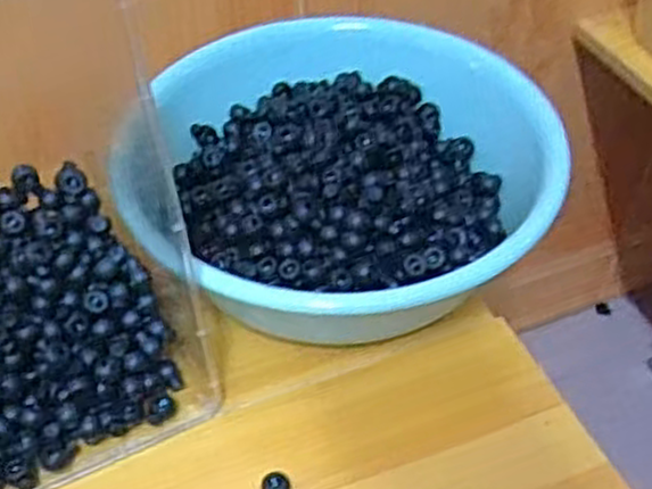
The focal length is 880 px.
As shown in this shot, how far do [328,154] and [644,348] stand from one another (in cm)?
75.1

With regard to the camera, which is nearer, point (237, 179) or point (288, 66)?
point (237, 179)

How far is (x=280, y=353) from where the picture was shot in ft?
1.935

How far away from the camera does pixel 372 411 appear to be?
547 mm

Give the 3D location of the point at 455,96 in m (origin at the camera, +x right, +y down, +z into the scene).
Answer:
(0.095, -0.108, 0.673)

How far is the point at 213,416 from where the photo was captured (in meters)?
0.558

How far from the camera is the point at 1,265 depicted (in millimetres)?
537

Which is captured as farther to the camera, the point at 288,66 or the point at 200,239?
the point at 288,66

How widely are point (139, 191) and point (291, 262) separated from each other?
111 millimetres

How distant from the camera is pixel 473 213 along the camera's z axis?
0.622 m

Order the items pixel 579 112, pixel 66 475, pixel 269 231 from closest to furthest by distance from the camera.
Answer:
pixel 66 475, pixel 269 231, pixel 579 112

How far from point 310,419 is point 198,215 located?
0.167 m

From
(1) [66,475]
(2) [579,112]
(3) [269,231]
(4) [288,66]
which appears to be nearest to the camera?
(1) [66,475]

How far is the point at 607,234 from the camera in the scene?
1.109 meters

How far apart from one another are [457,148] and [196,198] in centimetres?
19.9

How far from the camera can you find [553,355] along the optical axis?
1.248 meters

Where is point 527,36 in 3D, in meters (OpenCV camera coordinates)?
(0.179, -0.184, 0.827)

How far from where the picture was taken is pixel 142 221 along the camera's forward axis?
533 mm

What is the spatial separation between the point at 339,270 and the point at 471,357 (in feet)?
0.347

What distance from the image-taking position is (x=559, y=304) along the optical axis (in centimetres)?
122.0

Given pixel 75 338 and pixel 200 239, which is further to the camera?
pixel 200 239

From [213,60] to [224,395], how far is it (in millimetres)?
249

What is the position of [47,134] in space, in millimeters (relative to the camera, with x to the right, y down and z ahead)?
(-214, -84, 672)
